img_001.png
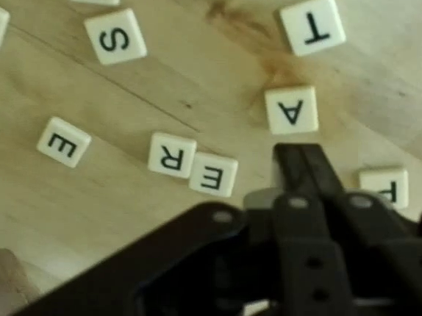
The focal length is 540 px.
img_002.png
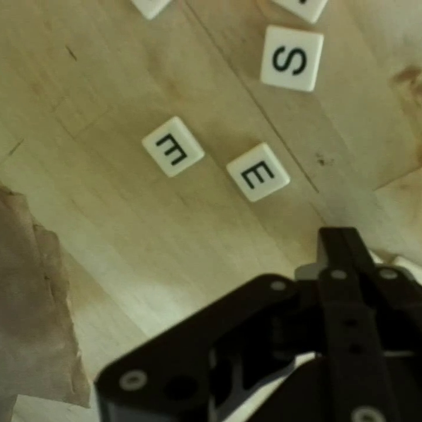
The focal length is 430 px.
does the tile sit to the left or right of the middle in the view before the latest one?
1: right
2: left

1

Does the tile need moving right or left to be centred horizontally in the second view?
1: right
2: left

2

